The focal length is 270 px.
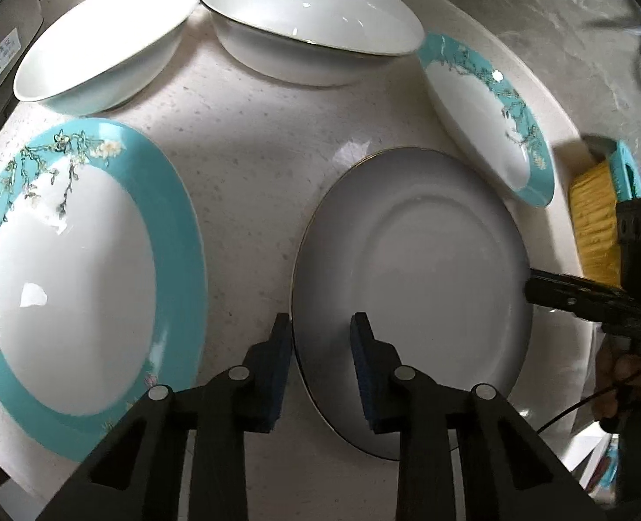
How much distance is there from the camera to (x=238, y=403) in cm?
6.4

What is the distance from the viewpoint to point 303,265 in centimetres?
12.5

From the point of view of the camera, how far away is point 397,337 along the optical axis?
13.7 cm

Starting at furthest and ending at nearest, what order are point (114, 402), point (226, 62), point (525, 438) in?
point (226, 62), point (114, 402), point (525, 438)

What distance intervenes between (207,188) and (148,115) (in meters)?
0.070

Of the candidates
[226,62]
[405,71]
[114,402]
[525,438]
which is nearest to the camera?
[525,438]

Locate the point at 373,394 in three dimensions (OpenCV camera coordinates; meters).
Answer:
(0.015, 0.038, 0.070)

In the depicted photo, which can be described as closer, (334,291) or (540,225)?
(334,291)

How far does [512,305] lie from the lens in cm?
17.3

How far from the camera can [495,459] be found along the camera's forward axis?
0.134 feet

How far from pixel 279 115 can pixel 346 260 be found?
10.4 cm

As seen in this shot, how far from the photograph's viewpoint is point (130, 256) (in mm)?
114

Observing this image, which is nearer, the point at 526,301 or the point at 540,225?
the point at 526,301

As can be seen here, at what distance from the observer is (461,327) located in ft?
0.501

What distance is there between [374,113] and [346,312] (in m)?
0.147

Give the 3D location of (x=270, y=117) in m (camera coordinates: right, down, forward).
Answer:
(-0.032, -0.090, 0.154)

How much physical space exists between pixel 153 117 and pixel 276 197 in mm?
97

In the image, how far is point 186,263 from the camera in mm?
115

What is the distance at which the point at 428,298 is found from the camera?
0.147 meters

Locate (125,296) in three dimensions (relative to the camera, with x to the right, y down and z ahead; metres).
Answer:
(-0.096, 0.018, 0.110)

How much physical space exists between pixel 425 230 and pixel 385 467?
0.156 metres

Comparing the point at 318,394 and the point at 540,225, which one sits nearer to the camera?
the point at 318,394

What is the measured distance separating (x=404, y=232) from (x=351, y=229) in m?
0.035
